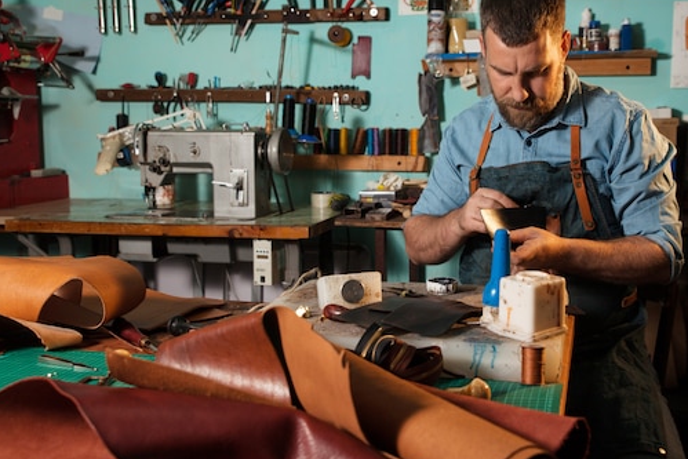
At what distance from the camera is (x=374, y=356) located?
4.47 feet

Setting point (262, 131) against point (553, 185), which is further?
point (262, 131)

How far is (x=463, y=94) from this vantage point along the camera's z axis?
4.30 m

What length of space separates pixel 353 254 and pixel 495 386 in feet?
10.2

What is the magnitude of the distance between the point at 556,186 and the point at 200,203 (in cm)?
258

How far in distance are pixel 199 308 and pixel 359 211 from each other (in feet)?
6.21

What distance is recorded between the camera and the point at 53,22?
4.83 m

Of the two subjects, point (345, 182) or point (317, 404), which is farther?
point (345, 182)

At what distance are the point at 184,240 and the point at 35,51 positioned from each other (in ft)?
4.97

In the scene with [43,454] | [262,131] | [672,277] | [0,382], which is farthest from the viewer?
[262,131]

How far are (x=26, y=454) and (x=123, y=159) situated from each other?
3172 millimetres

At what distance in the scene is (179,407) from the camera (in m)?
1.06

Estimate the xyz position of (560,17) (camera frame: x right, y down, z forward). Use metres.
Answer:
(0.61, -0.59, 2.18)

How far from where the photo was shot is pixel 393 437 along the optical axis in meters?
1.07

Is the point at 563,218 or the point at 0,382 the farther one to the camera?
the point at 563,218

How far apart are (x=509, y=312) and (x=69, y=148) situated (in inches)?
156

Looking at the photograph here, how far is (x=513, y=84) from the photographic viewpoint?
2.18m

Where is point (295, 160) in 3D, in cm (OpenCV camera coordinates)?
(-27, -39, 448)

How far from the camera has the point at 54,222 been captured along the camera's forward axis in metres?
3.71

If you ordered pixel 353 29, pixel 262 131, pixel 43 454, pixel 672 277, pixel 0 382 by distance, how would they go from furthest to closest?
pixel 353 29 → pixel 262 131 → pixel 672 277 → pixel 0 382 → pixel 43 454

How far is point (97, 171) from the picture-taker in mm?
3966

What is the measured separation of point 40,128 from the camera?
493cm

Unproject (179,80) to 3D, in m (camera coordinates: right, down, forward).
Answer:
(-0.96, -0.87, 4.65)
